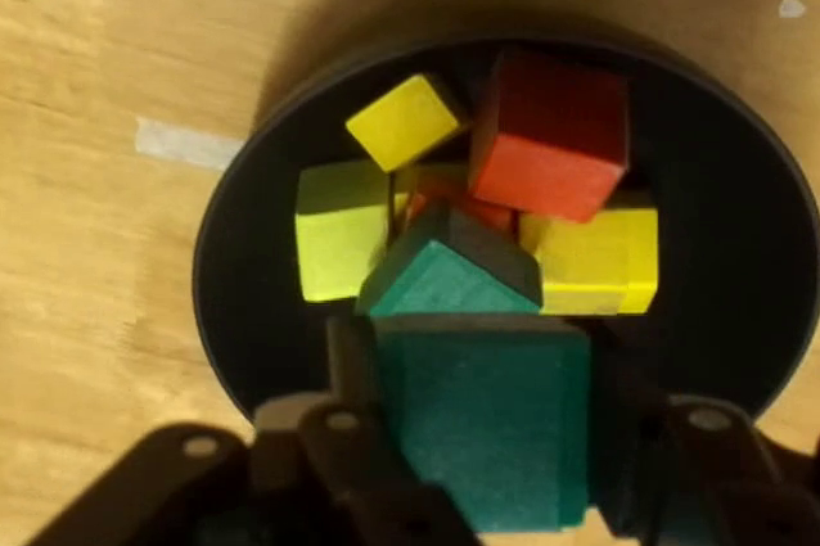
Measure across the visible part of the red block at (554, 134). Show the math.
Real size: about 4.5 cm
Edge pixels: (532, 214), (574, 64)
Size in the image = sqrt((574 - 532)^2 + (214 - 64)^2) = 156 px
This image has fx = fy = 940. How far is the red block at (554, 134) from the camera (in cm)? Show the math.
Depth = focal length * real size / size in the image = 940 * 4.5 / 156 = 27.1 cm
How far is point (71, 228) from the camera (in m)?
0.342
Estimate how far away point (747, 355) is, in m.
0.281
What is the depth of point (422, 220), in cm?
27.1
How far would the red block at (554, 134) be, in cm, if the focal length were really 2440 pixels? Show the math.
Depth = focal length * real size / size in the image = 2440 * 4.5 / 156 = 70.4 cm
